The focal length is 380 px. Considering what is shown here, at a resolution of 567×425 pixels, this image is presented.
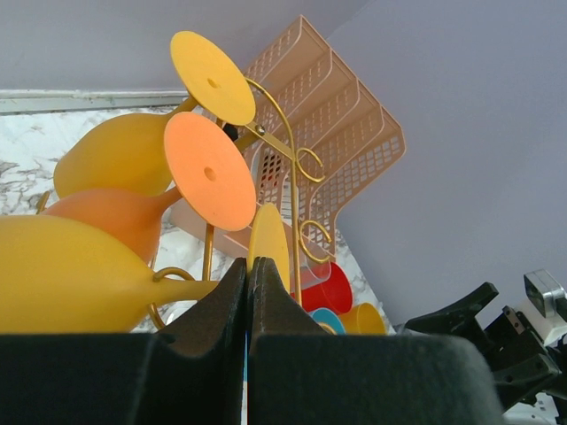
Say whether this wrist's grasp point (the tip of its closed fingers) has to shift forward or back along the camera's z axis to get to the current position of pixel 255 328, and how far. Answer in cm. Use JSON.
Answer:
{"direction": "back", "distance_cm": 6.9}

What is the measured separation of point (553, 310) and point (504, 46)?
0.572m

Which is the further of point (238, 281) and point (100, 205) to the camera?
point (100, 205)

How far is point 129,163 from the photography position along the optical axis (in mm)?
301

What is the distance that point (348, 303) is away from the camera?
608 millimetres

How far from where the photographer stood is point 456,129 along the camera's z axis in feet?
2.845

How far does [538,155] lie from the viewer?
0.807m

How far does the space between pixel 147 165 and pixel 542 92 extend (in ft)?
2.649

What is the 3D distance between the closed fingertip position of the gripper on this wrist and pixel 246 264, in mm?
17

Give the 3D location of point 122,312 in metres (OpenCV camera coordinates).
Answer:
(-0.072, 0.044, 0.167)

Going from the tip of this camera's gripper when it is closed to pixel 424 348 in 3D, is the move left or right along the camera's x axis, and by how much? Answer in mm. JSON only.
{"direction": "right", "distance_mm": 25}

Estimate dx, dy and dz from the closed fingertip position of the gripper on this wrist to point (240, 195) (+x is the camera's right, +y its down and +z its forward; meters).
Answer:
(-0.015, -0.032, 0.096)

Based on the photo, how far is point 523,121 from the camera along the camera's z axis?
2.638 feet

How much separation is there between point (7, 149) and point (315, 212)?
1.959 ft

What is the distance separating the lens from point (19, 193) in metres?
0.463

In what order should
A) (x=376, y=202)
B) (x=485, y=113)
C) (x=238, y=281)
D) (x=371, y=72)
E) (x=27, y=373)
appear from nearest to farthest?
(x=27, y=373)
(x=238, y=281)
(x=485, y=113)
(x=371, y=72)
(x=376, y=202)

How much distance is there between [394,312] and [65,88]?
924 millimetres

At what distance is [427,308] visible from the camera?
3.297 feet

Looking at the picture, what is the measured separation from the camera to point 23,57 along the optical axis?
0.477m

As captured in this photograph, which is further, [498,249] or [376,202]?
[376,202]

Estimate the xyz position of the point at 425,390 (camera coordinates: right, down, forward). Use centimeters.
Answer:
(1.1, 1.4, 3.1)

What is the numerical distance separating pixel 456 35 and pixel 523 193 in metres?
0.365

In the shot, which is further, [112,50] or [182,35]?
[112,50]

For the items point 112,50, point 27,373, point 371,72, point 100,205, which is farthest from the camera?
point 371,72

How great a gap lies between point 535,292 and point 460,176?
1.517ft

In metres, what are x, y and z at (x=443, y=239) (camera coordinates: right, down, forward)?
(0.388, 0.066, 0.943)

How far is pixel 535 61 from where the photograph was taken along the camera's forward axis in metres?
0.769
